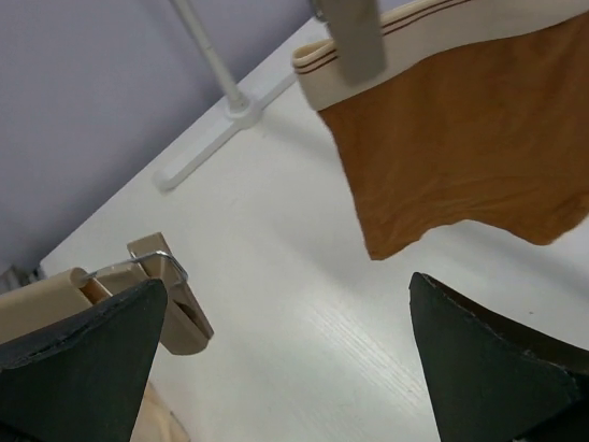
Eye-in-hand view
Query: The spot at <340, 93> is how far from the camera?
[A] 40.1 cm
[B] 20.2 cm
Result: B
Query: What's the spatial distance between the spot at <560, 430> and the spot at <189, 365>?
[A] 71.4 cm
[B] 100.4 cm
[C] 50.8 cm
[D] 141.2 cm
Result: C
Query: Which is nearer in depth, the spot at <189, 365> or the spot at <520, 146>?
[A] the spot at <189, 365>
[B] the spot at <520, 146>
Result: B
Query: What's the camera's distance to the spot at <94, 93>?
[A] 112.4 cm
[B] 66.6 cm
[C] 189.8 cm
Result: B
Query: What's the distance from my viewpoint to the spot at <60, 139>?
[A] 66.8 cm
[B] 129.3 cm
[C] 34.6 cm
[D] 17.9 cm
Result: A
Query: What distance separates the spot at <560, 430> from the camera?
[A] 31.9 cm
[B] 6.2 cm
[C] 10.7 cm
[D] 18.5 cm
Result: B
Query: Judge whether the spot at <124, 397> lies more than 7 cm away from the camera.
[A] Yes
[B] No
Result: A
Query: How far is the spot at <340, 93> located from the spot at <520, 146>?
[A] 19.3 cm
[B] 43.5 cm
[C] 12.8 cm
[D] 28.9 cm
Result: C
